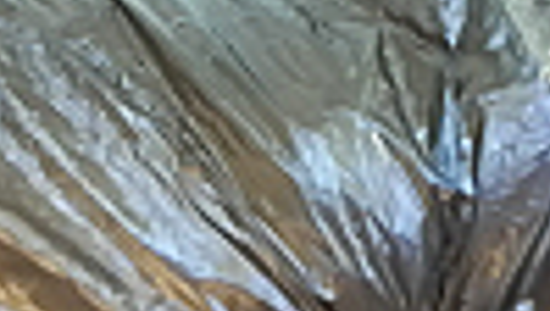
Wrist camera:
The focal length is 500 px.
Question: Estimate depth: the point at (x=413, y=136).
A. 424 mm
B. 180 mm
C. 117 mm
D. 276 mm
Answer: C

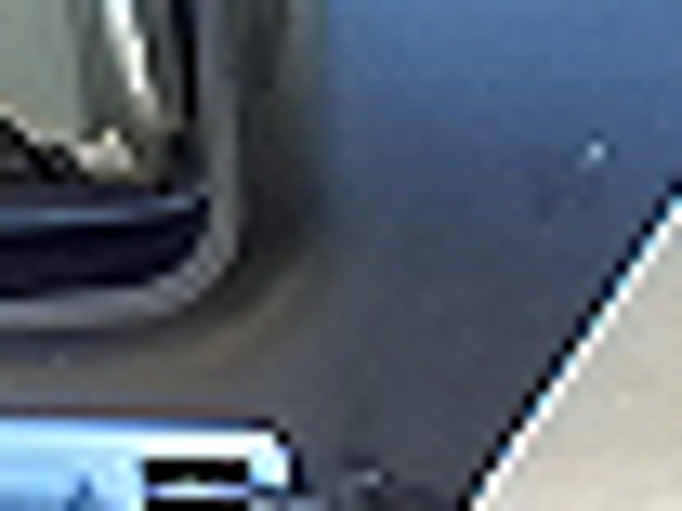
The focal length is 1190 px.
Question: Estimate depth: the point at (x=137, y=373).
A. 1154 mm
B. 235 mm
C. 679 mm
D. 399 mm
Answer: D

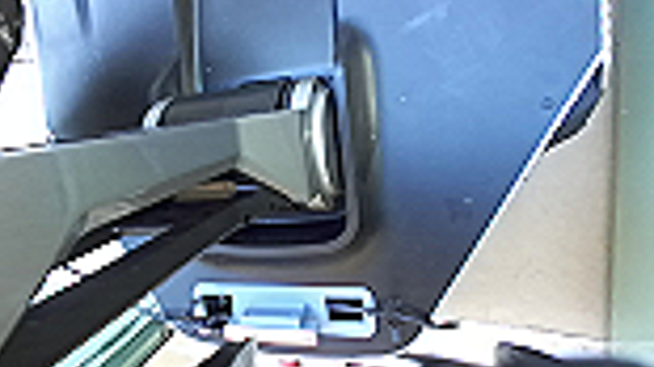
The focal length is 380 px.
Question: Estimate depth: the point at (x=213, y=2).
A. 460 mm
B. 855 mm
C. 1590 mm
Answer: A

